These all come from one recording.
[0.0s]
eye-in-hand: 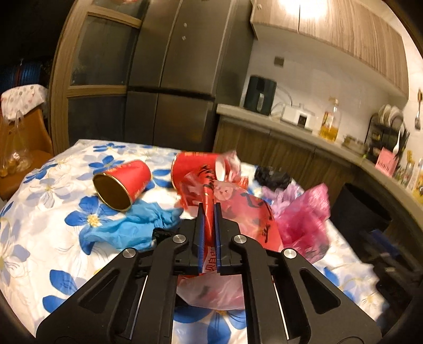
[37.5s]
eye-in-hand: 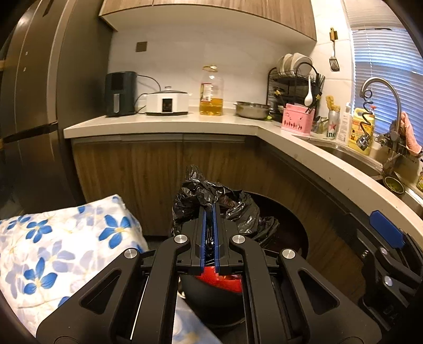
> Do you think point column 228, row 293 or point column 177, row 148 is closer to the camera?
The nearer one is point column 228, row 293.
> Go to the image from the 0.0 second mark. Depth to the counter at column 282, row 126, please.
It's about 81.5cm away.
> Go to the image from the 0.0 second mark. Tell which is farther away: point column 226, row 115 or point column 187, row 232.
The farther one is point column 226, row 115.
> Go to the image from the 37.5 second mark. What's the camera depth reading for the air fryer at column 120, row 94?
Looks like 81.1cm.
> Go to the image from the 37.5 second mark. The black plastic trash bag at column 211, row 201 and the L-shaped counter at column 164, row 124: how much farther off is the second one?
Roughly 52.5cm.
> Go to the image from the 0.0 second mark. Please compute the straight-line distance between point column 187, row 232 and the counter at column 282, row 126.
88.3cm
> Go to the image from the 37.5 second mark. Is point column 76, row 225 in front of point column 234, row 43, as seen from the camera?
yes
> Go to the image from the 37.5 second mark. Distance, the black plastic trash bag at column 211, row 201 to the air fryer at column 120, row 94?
They're about 100.5cm apart.
